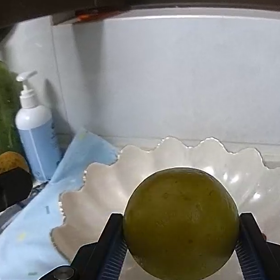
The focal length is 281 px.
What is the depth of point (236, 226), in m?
0.103
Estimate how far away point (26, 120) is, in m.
0.379
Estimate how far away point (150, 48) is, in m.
0.370
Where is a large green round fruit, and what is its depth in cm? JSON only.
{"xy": [181, 224], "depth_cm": 9.3}
